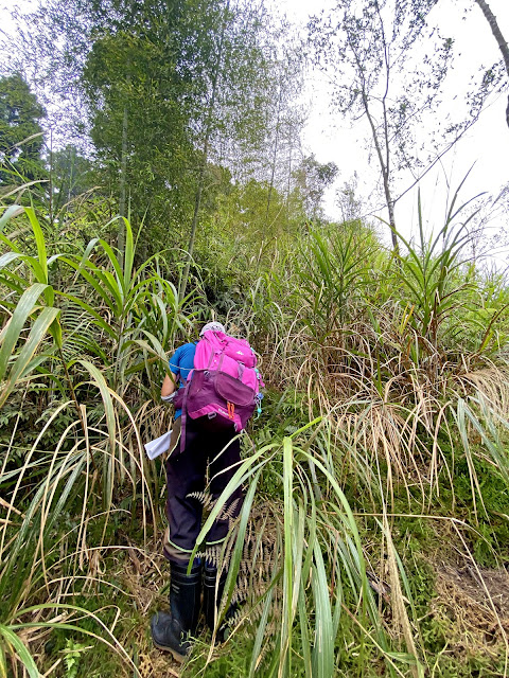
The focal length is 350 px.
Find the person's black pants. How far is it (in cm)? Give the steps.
Position in the image: (194, 482)
Endpoints: (181, 561), (213, 431)
Size in pixels = √((213 - 181)² + (561 - 431)²) = 134 px
True size ≈ 62.3 cm
Distance = focal length · true size / size in pixels = 350 · 62.3 / 134 = 162.7 cm
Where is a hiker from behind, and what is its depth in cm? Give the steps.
Position in the image: (189, 462)
Endpoints: (179, 659), (221, 325)
Size in pixels = √((221 - 179)² + (659 - 325)²) = 337 px
True size ≈ 151.8 cm
Distance = focal length · true size / size in pixels = 350 · 151.8 / 337 = 157.7 cm
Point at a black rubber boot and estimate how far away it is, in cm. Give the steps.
Position in the image: (178, 612)
Endpoints: (169, 652), (193, 566)
Size in pixels = √((193 - 169)² + (652 - 566)²) = 89 px
True size ≈ 38.5 cm
Distance = focal length · true size / size in pixels = 350 · 38.5 / 89 = 151.4 cm
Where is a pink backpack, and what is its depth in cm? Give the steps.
Position in the image: (222, 384)
Endpoints: (182, 449), (231, 337)
Size in pixels = √((231 - 182)² + (449 - 337)²) = 122 px
True size ≈ 54.7 cm
Distance = focal length · true size / size in pixels = 350 · 54.7 / 122 = 156.9 cm
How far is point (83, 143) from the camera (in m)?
2.40
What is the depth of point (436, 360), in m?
2.04
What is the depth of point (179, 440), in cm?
162.1
